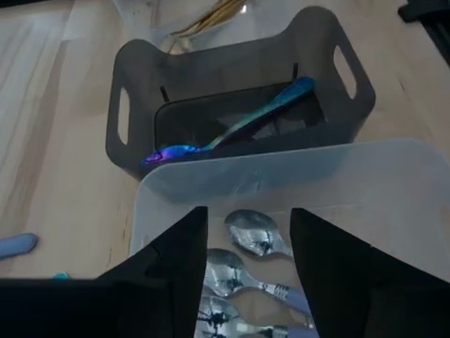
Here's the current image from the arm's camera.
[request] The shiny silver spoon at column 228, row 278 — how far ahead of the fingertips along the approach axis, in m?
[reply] 0.098 metres.
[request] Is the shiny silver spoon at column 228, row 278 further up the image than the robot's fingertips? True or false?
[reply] False.
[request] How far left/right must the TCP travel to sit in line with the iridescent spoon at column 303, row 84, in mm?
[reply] Right: 69 millimetres.
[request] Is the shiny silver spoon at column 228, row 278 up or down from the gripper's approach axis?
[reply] Down.
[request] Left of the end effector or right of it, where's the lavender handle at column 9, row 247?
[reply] Left.
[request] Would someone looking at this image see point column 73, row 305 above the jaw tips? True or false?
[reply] False.
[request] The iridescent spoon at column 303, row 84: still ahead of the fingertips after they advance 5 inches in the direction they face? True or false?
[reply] True.
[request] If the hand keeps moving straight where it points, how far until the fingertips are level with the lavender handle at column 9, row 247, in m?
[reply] 0.137 metres.
